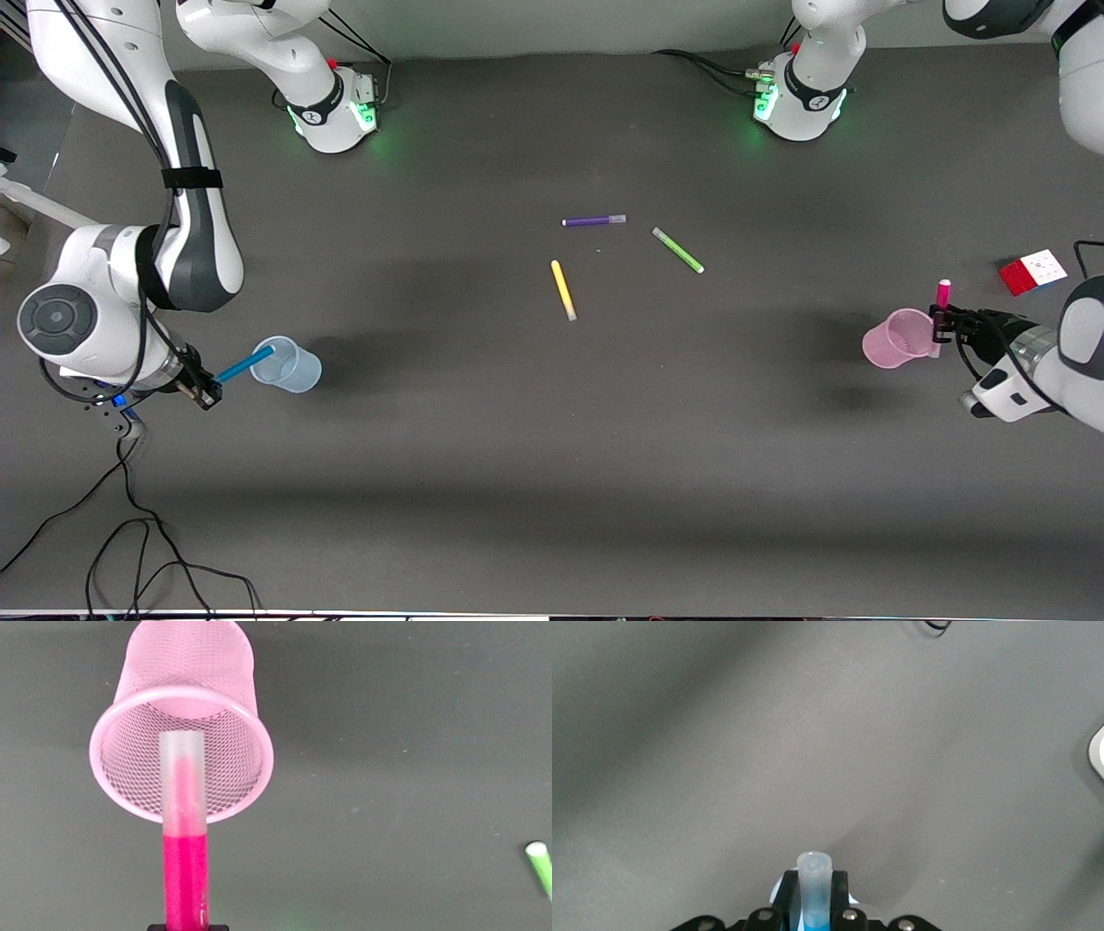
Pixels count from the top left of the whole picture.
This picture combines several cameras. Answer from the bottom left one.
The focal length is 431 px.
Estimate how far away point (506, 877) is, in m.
0.458
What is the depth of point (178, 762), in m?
0.141
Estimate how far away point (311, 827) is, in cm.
39.8
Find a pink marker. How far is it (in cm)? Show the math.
Pixel: (185, 868)
Edge pixels: (165, 899), (208, 897)
Span in pixels = √((208 - 165)² + (899 - 897)²) = 43 px
True span ≈ 1.5 cm
Depth = focal length · true span / span in pixels = 431 · 1.5 / 43 = 15.0 cm
